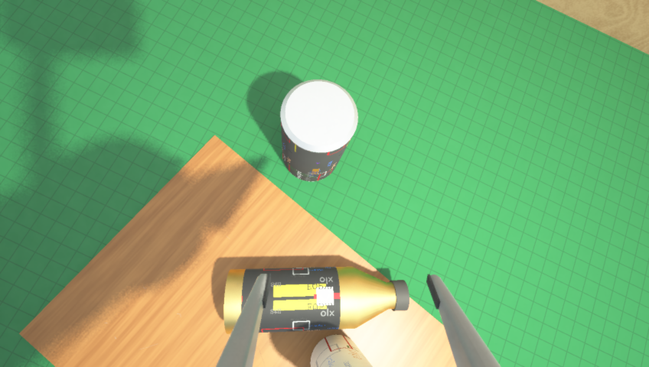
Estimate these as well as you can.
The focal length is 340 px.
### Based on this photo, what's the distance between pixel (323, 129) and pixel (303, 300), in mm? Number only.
155

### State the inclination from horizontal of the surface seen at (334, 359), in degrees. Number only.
90

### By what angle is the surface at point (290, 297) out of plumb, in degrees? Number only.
80

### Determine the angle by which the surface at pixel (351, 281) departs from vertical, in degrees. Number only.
56

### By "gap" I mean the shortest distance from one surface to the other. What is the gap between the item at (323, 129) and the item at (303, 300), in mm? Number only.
95

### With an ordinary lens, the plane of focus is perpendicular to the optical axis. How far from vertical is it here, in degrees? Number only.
77

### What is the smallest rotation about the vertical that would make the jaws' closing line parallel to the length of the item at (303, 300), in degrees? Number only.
1

